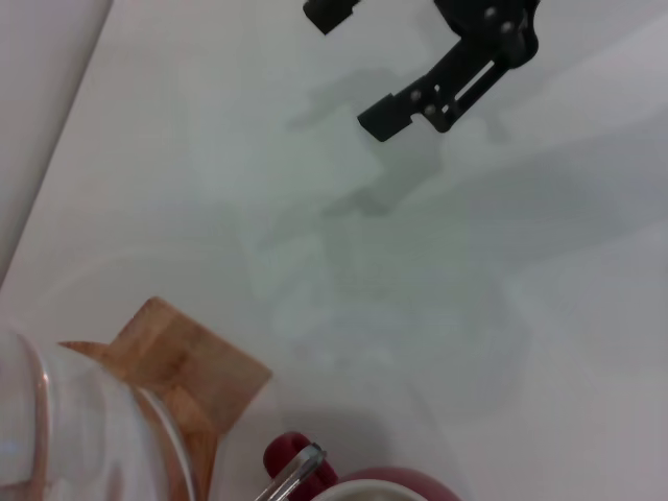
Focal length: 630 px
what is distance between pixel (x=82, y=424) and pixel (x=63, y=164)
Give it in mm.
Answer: 304 millimeters.
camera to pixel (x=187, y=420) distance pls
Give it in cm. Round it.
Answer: 23 centimeters.
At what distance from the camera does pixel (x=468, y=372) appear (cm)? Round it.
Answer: 34 centimeters.
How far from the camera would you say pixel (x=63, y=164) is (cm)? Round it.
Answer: 45 centimeters.
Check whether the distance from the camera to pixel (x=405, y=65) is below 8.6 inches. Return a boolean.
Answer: False
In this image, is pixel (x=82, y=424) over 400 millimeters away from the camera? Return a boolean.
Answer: False
